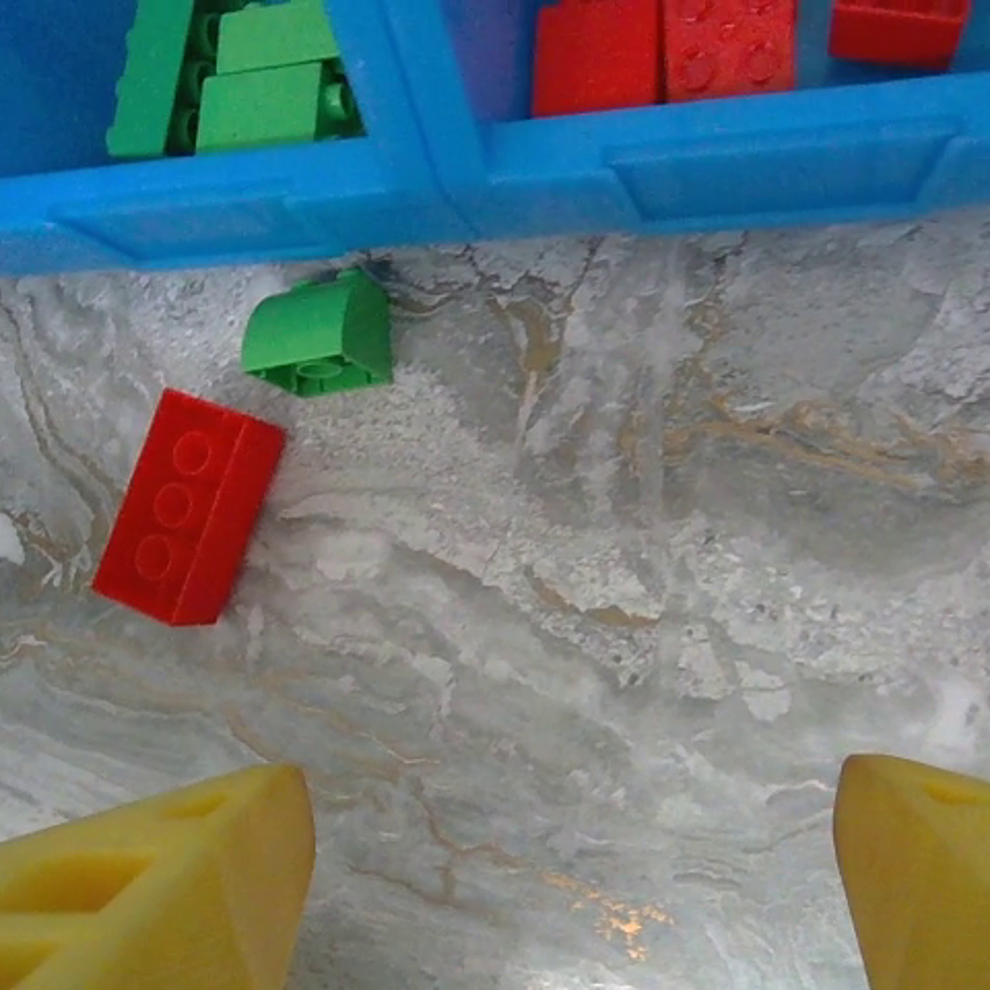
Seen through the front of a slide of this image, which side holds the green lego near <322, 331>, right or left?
left
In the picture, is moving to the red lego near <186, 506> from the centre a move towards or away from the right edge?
away from
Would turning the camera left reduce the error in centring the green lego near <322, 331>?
yes
